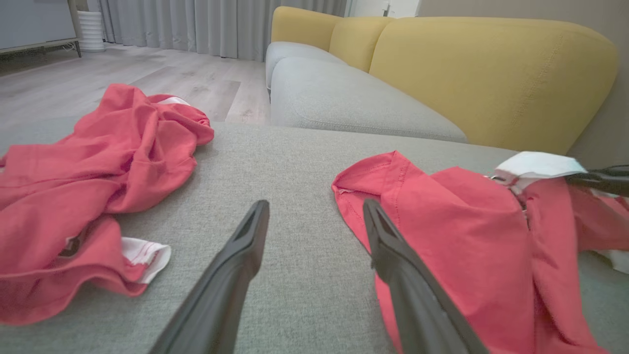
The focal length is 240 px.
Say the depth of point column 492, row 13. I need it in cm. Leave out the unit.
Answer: 103.5
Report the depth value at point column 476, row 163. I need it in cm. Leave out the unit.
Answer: 38.8
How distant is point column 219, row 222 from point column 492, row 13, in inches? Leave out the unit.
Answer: 57.7
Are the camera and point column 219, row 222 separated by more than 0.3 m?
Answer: no
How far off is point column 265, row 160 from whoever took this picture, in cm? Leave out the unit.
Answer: 28.4
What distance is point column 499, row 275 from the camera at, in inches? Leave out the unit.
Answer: 5.9
